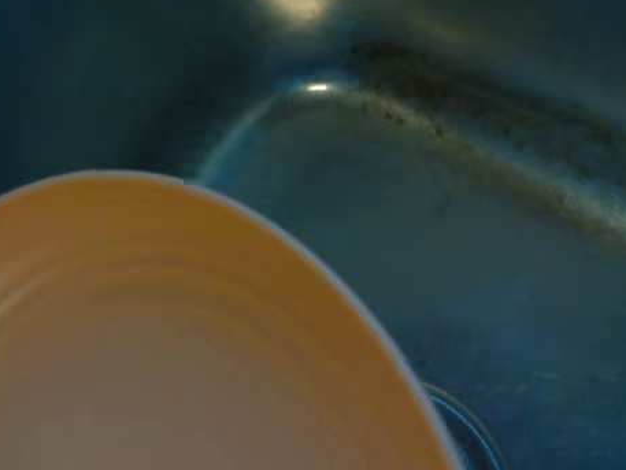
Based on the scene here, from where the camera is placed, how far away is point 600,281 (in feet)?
1.212

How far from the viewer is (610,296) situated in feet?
1.205

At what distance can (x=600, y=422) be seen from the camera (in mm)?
358

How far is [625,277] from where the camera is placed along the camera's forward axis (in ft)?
1.205

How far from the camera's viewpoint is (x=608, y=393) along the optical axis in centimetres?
35.9

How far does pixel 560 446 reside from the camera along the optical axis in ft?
1.182

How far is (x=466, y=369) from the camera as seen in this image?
377 mm
